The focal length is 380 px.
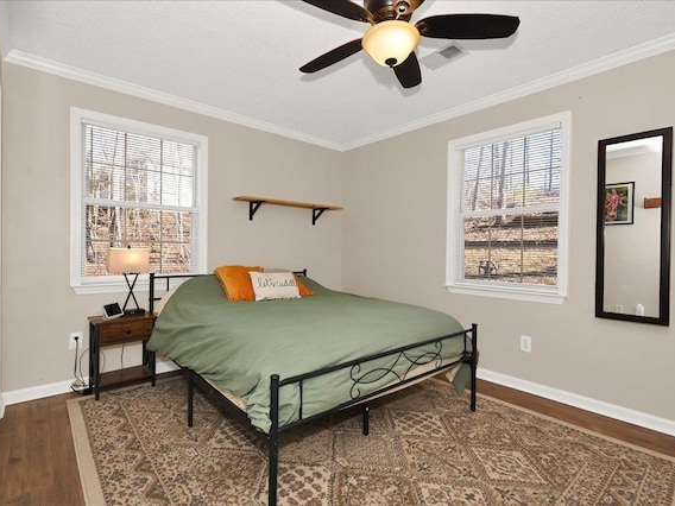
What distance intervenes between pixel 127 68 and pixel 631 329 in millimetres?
4177

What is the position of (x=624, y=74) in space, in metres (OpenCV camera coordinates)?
(2.02, -1.26, 2.58)

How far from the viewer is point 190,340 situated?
2.50m

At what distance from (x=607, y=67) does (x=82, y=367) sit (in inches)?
181

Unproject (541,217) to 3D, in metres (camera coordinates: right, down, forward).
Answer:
(1.71, -0.29, 3.11)

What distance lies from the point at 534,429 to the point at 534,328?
909 mm

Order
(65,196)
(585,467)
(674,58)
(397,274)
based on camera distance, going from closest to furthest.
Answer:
(585,467)
(674,58)
(65,196)
(397,274)

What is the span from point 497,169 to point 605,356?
1.76 meters

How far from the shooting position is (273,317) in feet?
8.17

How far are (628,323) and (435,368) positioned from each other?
1.41 metres

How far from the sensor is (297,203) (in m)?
4.18

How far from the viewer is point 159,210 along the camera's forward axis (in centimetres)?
358

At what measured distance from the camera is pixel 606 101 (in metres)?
2.66

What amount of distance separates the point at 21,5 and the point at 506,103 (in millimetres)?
3458

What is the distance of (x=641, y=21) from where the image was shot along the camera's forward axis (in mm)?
2223

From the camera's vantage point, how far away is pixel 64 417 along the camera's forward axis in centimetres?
260

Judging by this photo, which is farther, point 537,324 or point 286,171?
point 286,171

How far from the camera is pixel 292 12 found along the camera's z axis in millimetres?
2251

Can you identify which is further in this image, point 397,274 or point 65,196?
point 397,274

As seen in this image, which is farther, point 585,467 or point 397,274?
point 397,274

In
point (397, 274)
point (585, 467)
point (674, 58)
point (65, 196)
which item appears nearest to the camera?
point (585, 467)

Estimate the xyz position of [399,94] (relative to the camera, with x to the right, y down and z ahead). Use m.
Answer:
(0.56, -1.41, 3.33)

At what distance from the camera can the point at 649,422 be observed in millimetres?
2455
